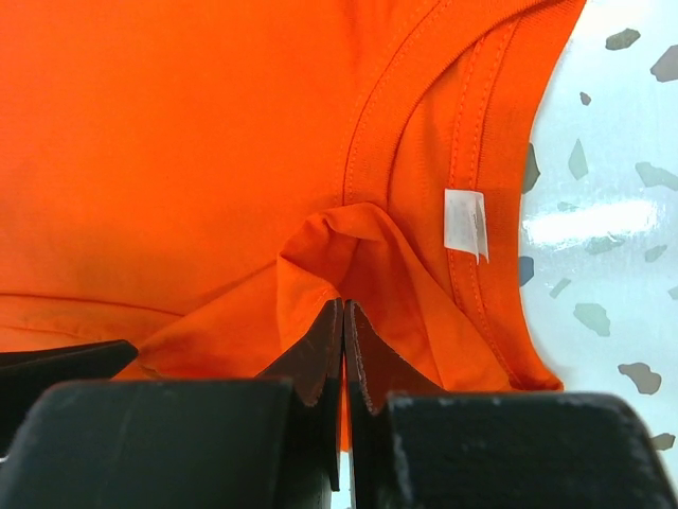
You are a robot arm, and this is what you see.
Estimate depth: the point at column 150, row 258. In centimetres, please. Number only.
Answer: 23.6
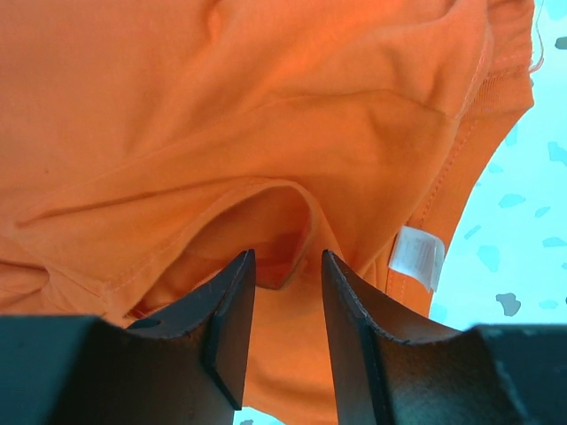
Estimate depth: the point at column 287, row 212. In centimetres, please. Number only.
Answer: 16.5
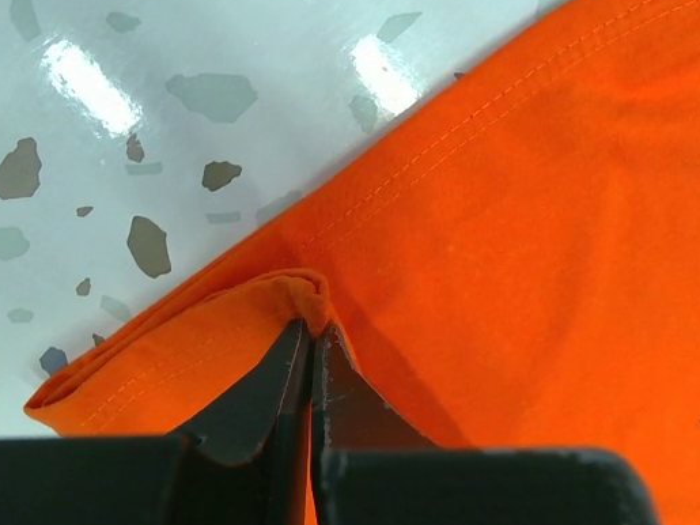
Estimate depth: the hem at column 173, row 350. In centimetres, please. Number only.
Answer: 17.3
